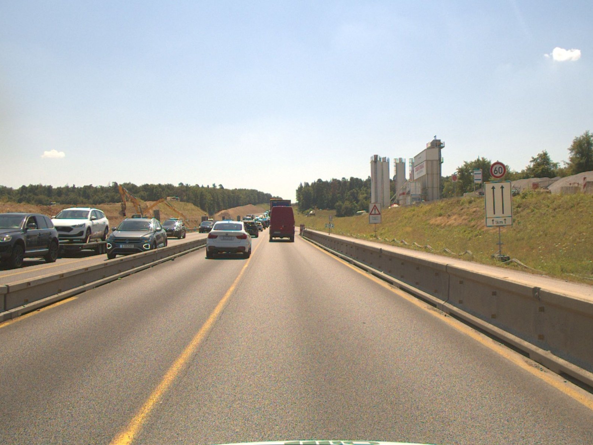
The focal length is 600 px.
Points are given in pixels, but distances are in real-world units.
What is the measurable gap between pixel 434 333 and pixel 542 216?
3036cm

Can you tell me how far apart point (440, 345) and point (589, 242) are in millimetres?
22765

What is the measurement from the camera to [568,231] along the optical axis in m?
30.3

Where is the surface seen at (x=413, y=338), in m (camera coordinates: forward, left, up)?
(8.02, -1.57, -1.47)

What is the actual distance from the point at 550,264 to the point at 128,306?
17311mm

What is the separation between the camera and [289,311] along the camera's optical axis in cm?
1026

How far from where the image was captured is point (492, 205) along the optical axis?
27997 mm

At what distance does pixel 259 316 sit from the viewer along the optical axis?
9743 mm

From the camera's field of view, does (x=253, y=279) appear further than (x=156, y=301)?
Yes

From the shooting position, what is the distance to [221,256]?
2672cm

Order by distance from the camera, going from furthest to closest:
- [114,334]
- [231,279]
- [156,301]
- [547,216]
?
[547,216], [231,279], [156,301], [114,334]

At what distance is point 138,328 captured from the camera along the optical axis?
8.52 m

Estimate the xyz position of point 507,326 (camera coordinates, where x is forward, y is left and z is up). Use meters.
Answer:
(7.88, -2.78, -1.31)

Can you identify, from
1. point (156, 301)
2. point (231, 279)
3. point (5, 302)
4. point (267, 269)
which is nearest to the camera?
point (5, 302)

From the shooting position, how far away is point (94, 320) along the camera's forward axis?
9.11 m

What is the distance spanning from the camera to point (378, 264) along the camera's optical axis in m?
17.7

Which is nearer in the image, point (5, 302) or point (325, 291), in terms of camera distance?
point (5, 302)

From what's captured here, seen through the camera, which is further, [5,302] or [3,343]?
[5,302]

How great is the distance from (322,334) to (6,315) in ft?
15.5

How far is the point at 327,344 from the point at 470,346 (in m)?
1.81

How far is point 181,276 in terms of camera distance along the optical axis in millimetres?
16637

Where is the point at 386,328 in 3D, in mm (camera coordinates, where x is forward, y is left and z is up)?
(8778, -1323, -1475)

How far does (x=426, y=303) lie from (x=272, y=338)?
14.6 feet
